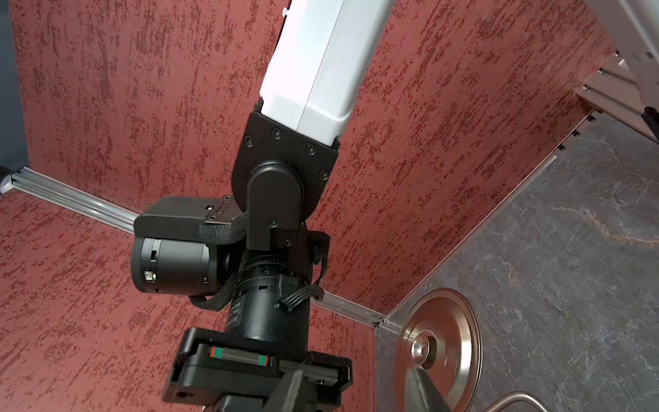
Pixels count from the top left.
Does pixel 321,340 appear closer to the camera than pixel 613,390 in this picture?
No

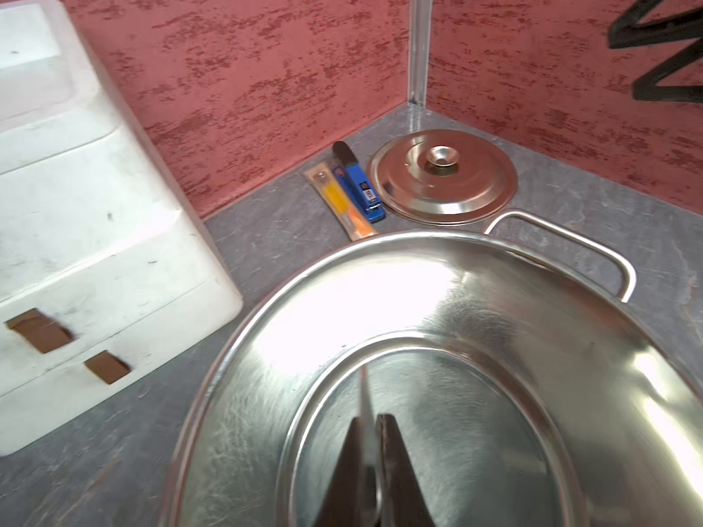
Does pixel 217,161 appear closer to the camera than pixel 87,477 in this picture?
No

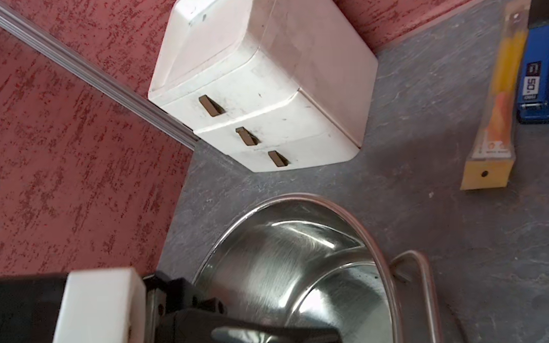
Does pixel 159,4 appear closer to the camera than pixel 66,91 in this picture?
Yes

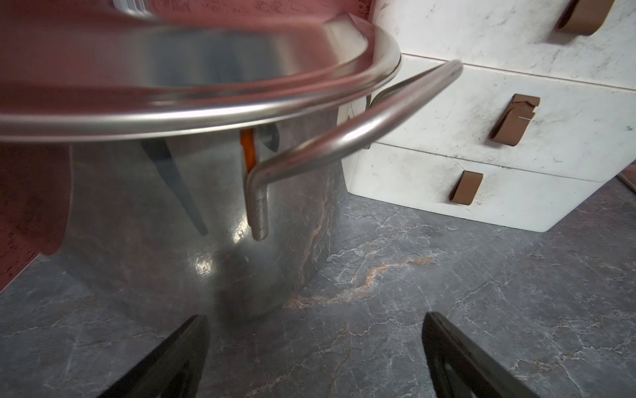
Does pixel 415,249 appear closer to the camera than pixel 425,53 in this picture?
No

